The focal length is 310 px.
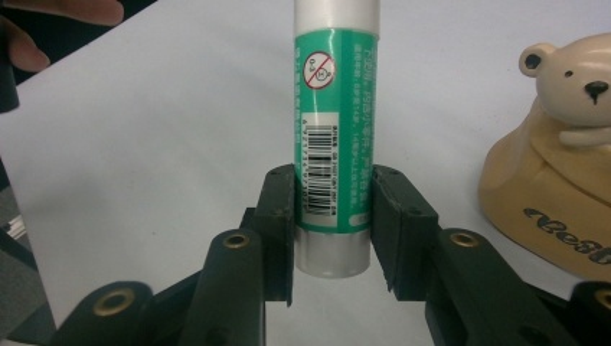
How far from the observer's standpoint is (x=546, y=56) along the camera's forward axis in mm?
94

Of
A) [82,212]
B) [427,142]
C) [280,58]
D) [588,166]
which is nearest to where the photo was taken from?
[588,166]

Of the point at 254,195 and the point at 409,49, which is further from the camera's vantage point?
the point at 409,49

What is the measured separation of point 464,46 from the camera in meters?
0.234

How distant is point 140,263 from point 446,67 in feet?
0.809

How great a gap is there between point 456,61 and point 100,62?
34.6 centimetres

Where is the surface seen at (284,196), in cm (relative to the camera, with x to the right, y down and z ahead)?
(-0.5, 0.6, 8.0)

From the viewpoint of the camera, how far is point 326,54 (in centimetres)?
8.2

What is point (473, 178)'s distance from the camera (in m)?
0.177

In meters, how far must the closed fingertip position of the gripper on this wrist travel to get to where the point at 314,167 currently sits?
0.028

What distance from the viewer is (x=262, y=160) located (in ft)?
0.706

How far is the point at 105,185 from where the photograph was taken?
23.4cm

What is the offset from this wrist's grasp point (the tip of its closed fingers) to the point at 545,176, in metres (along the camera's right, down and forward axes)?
(0.079, -0.007, 0.001)

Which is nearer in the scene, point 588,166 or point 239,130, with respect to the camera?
point 588,166

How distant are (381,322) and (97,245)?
18.5 centimetres

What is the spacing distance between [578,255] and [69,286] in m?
0.269

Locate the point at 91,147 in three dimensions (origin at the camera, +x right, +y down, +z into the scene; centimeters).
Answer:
(-17.8, -2.1, 26.0)

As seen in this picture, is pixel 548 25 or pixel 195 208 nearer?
pixel 195 208

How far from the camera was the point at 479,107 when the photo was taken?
0.664 feet

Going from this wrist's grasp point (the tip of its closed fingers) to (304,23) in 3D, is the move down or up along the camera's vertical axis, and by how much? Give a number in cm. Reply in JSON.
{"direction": "up", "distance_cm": 4.8}

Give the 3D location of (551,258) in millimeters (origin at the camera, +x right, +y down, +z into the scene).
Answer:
(110, 38, 138)

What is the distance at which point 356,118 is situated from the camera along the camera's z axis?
86mm

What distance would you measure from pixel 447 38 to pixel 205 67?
208 mm

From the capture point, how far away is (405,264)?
2.95 inches

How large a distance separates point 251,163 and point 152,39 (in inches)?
8.69

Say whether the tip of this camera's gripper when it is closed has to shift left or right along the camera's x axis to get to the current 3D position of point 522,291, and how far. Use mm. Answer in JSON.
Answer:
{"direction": "right", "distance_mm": 29}

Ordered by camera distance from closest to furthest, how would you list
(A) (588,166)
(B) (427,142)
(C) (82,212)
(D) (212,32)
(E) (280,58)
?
(A) (588,166) < (B) (427,142) < (C) (82,212) < (E) (280,58) < (D) (212,32)
